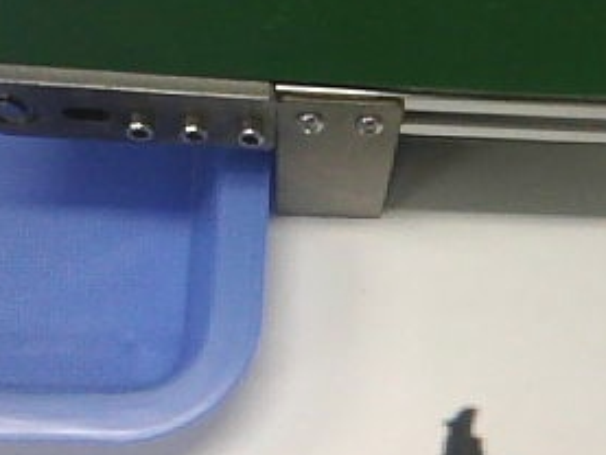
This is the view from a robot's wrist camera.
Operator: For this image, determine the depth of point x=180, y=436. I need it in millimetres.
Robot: 296 millimetres
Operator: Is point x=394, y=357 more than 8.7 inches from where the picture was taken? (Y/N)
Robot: Y
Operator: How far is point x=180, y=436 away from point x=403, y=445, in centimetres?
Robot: 6.2 centimetres
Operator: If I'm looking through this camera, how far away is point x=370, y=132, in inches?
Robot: 11.0 inches
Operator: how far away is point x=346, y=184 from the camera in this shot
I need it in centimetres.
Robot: 30.8 centimetres
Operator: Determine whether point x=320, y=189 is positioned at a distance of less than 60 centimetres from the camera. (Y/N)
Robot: Y
